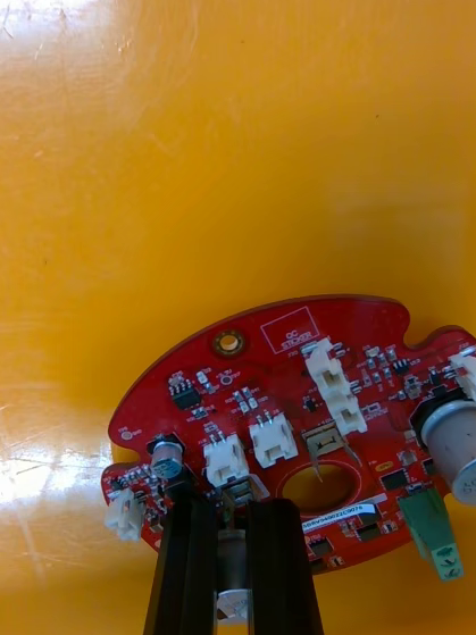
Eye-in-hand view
The spot at pixel [103, 306] lies at roughly 0.094 meters from the camera.
In camera coordinates, the round red circuit board near [314, 407] has a depth of 0.096 meters.
In camera coordinates, the spot at pixel [181, 255] has a depth of 0.092 meters.
The segment joining the round red circuit board near [314, 407] and the spot at pixel [223, 332] has a length of 0.026 meters.
The spot at pixel [253, 164] lies at a distance from the spot at pixel [199, 391] of about 0.047 meters.
From where the picture was taken, the spot at pixel [199, 391] is about 0.093 meters away.
